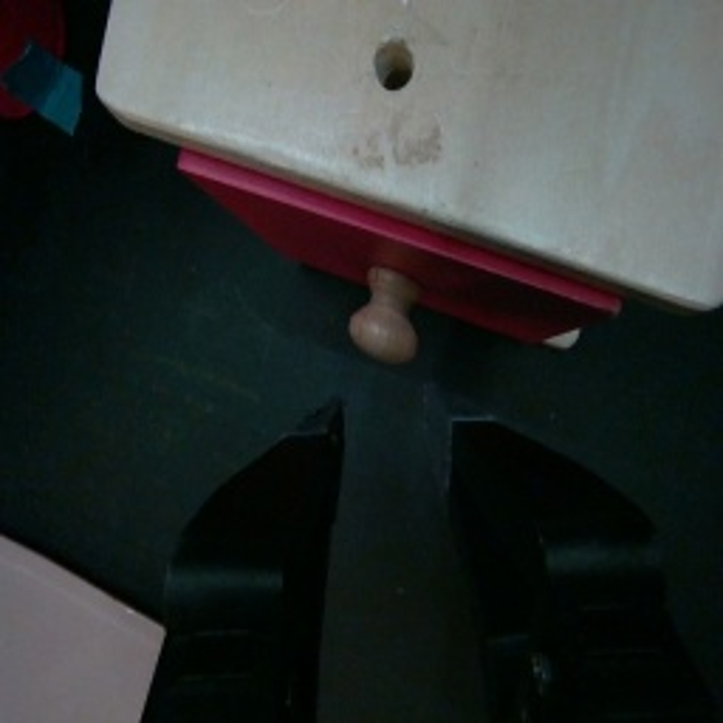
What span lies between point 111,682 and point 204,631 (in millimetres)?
189

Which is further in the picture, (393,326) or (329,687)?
(329,687)

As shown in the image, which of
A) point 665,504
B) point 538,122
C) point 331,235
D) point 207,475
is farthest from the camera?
point 207,475

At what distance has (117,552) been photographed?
0.222 metres

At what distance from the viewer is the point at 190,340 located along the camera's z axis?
221 mm

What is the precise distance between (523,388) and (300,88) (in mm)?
141

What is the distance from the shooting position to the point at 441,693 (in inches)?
7.91

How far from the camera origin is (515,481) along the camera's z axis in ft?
0.283

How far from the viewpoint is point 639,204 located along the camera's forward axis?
3.59 inches

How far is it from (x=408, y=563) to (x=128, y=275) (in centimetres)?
17.7

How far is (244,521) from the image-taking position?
3.10 inches

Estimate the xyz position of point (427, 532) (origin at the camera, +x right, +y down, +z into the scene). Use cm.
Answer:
(3.1, 5.8, 20.3)

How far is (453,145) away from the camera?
0.097 meters

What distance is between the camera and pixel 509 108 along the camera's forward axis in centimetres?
9.6

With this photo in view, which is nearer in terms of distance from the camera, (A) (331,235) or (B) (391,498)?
(A) (331,235)

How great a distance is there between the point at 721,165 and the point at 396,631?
0.178 meters

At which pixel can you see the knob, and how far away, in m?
(382, 320), 0.145 m

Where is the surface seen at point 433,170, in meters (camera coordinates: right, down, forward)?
(0.016, -0.032, 0.098)
